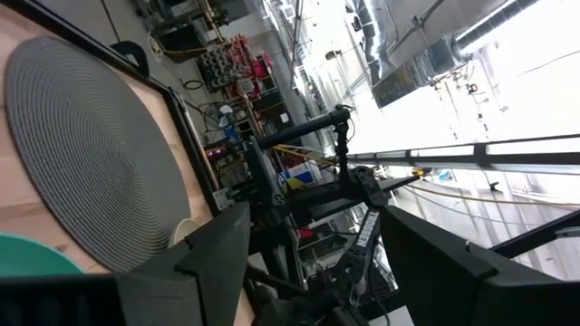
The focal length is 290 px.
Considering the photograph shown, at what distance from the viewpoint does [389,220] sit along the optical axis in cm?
9.8

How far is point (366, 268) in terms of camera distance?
53.6 centimetres

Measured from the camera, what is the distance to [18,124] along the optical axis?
274mm

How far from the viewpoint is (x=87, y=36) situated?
1.457ft

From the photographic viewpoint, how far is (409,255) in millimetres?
84

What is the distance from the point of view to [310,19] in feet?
14.921

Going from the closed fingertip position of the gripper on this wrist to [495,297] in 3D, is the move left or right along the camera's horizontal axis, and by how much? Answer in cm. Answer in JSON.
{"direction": "right", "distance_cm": 2.8}

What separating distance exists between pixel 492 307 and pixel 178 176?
641mm

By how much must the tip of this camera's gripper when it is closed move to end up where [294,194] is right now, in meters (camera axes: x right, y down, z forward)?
(-0.004, 0.051, 0.624)

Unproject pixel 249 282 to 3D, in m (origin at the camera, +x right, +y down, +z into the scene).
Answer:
(-0.110, 0.299, 0.756)

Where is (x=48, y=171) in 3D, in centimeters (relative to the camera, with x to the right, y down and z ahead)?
(-24.0, 0.5, 28.6)

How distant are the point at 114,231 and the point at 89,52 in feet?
0.984

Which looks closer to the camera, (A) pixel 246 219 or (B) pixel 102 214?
(A) pixel 246 219

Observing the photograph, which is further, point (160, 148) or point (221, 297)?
point (160, 148)

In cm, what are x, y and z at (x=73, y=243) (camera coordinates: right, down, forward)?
(-21.3, 7.5, 28.3)

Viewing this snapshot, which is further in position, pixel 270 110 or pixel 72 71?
pixel 270 110

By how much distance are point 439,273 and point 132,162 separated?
0.482m

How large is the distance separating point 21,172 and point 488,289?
13.47 inches

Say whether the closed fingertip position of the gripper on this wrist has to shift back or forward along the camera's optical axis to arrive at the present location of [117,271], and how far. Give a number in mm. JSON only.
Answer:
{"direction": "forward", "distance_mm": 213}

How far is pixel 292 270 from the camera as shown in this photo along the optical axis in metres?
0.992

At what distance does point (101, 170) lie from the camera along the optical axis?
37.0 cm

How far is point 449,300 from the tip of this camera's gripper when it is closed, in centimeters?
5.1

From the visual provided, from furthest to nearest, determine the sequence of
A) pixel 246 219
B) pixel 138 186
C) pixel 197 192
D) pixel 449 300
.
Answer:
1. pixel 197 192
2. pixel 138 186
3. pixel 246 219
4. pixel 449 300

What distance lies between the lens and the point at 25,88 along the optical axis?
0.985 ft

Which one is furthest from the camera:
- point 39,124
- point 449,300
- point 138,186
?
point 138,186

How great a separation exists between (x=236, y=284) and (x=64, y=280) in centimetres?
5.6

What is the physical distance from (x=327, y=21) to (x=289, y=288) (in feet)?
15.323
